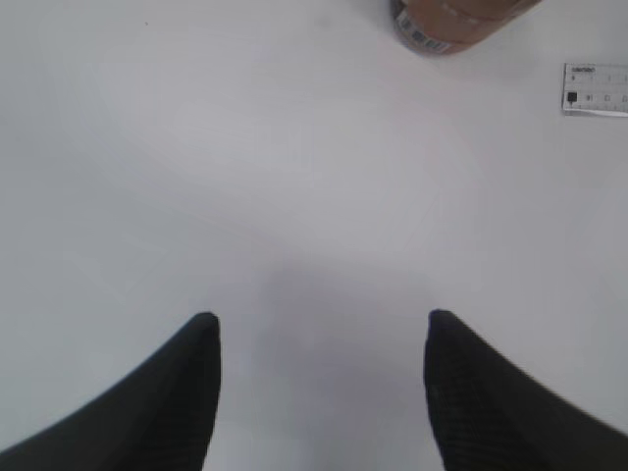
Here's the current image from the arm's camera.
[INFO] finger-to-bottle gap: 16.5 centimetres
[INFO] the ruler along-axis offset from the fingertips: 18.2 centimetres
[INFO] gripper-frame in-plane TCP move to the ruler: 15.5 centimetres right, then 4.3 centimetres up
